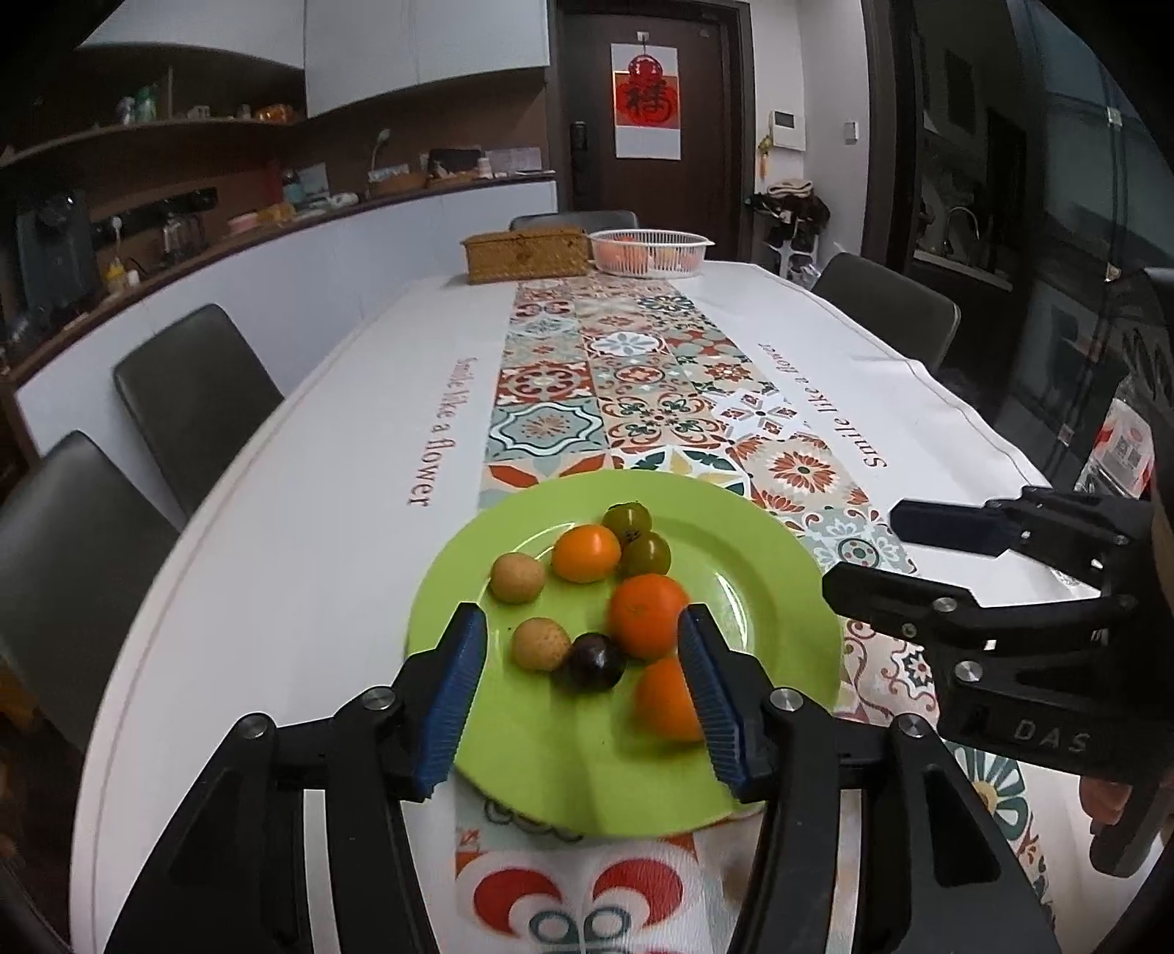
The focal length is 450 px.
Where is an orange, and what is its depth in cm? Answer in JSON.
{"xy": [585, 555], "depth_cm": 23.4}
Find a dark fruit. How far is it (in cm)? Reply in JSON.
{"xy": [593, 667], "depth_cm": 18.5}
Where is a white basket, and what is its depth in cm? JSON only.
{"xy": [633, 253], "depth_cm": 80.9}
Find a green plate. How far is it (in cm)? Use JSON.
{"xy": [572, 763], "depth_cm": 16.3}
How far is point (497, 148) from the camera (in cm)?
152.4
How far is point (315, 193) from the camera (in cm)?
148.9
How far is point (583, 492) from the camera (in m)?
0.286
